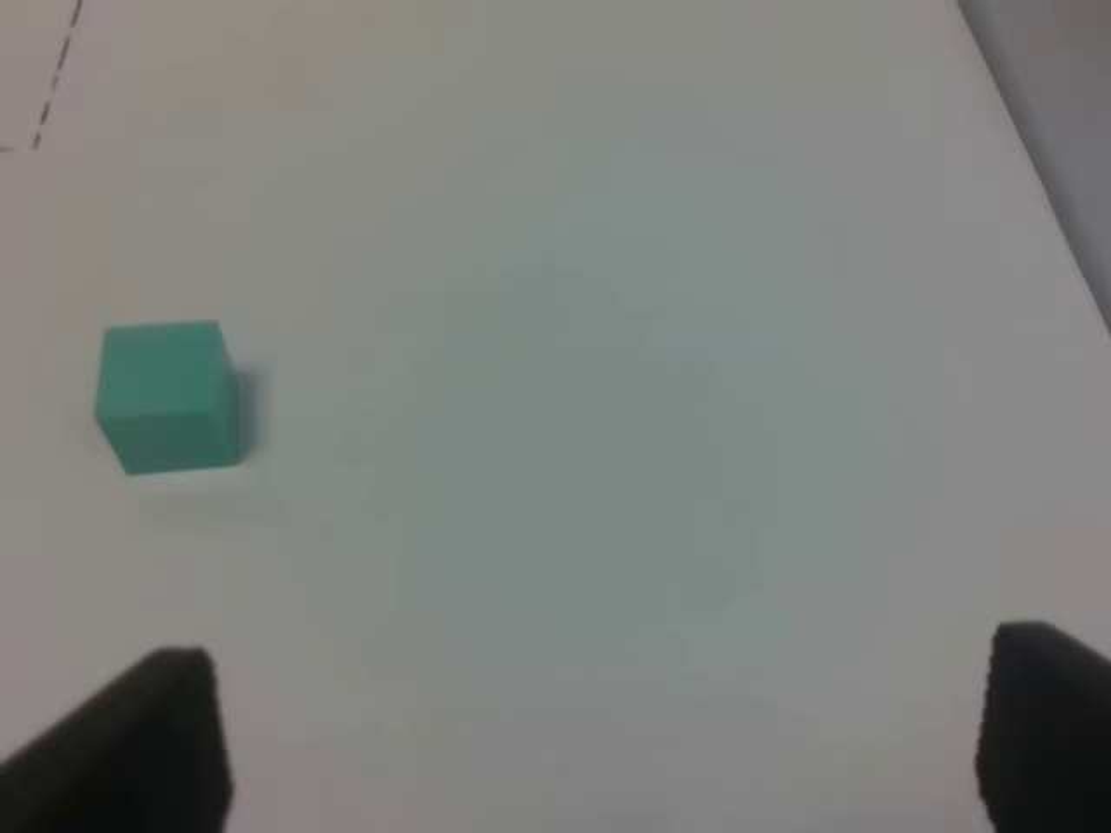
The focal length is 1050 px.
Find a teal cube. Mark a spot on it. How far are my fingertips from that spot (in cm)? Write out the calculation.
Where the fingertips would meet: pixel (581, 681), depth ~ 12.0 cm
Teal cube: pixel (167, 398), depth ~ 38.2 cm
Ahead = object depth - fingertip depth = 38.2 - 12.0 = 26.2 cm
Right of the fingertips ~ -14.3 cm
Down from the fingertips ~ -3.7 cm
Distance = sqrt(ahead**2 + right**2 + down**2) = sqrt(26.2**2 + (-14.3)**2 + (-3.7)**2) = 30.1 cm
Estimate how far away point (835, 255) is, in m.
0.489
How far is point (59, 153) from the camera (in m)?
0.500
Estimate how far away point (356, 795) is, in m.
0.343
